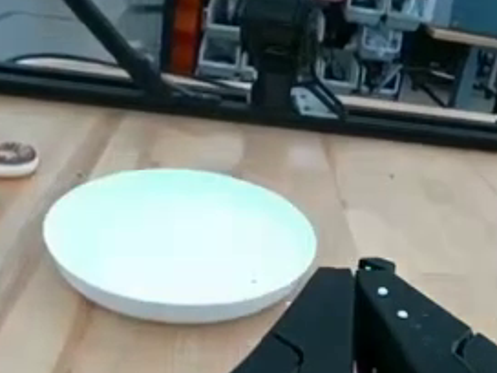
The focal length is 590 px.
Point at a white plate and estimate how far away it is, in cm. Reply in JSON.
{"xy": [178, 244], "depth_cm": 43.2}
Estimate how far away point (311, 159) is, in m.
0.635
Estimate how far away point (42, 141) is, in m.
0.574
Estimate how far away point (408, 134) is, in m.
0.736
